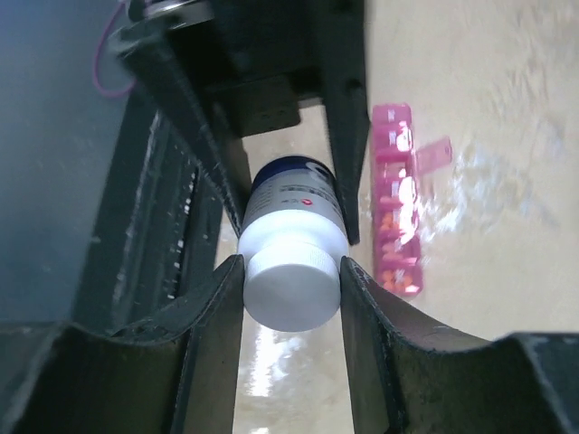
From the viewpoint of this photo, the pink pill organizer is 37cm away.
